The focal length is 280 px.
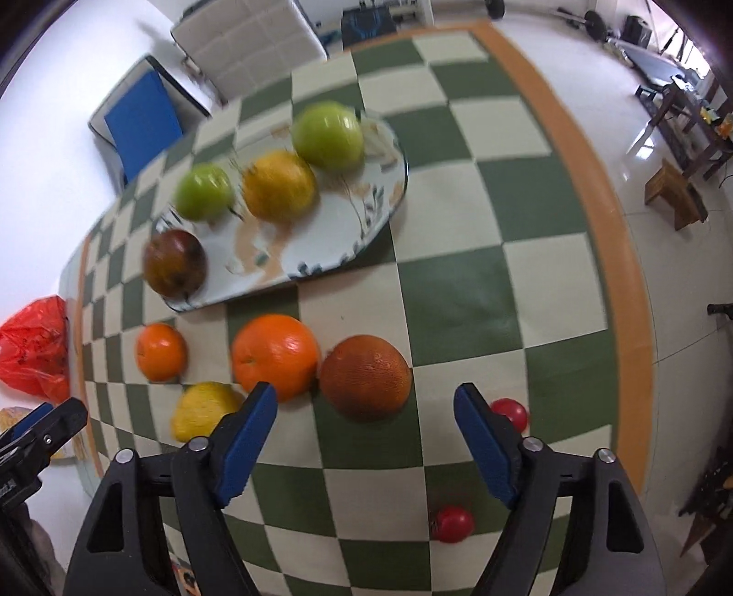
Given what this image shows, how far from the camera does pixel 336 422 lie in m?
0.20

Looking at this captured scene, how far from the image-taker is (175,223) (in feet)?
0.84

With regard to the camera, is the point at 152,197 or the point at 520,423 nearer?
the point at 520,423

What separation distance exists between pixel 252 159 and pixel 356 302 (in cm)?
18.0

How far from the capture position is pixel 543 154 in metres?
0.18

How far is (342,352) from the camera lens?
0.16 m

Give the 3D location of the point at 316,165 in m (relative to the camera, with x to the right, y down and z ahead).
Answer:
(-0.035, -0.108, 0.188)

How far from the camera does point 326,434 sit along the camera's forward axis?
0.666 feet

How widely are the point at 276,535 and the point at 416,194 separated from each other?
33.8 centimetres

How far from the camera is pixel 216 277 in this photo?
9.33 inches

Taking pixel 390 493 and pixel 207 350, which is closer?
pixel 390 493

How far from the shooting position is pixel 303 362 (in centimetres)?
17.7

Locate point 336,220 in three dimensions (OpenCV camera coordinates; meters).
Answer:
(-0.021, -0.070, 0.210)

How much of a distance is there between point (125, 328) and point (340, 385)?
0.36 meters

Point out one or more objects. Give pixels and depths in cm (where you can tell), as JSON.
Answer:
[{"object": "red apple", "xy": [174, 262], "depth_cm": 20.0}, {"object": "yellow-orange citrus", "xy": [278, 185], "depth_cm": 17.9}, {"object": "oval patterned plate", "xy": [330, 247], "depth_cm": 20.4}, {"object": "red plastic bag", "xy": [36, 348]}, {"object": "dark brownish orange", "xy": [363, 376], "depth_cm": 15.1}, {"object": "lemon", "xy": [204, 407], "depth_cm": 17.8}]

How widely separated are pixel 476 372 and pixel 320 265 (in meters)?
0.13

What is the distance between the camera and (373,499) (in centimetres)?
18.7

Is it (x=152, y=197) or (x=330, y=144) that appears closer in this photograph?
(x=330, y=144)
